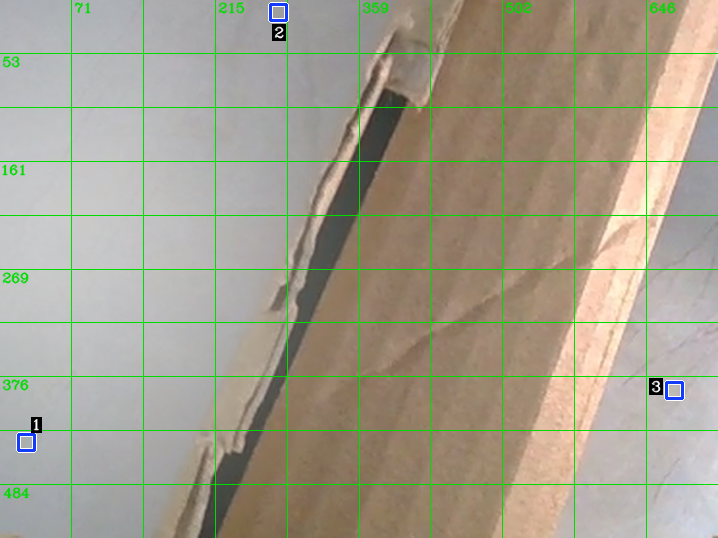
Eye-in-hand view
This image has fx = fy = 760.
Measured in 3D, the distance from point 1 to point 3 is 237 mm.
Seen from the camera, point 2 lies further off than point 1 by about 40 mm.
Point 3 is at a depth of 282 mm.
